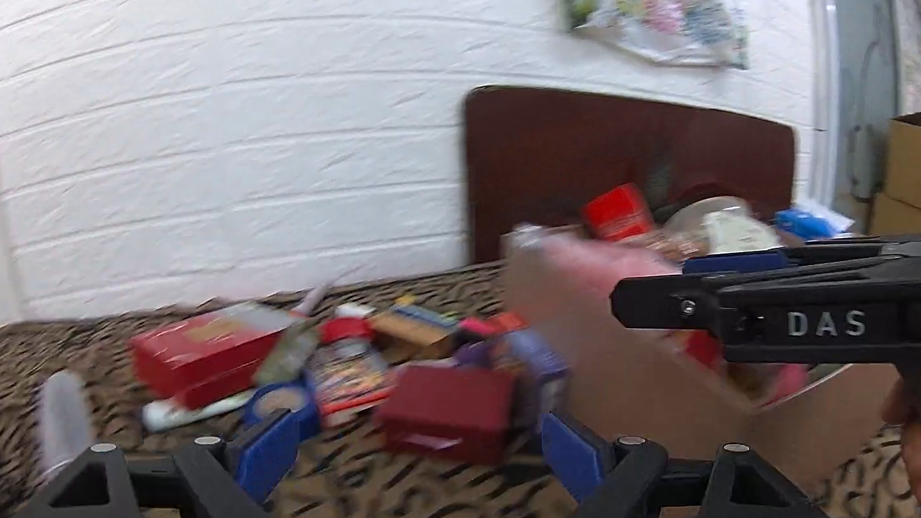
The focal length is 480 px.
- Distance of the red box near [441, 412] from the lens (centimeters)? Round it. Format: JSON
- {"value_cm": 26}
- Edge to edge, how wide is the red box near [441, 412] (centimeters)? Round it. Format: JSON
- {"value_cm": 7}
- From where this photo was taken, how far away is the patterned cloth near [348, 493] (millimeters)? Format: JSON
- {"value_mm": 236}
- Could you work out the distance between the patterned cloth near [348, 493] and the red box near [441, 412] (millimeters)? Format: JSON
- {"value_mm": 67}
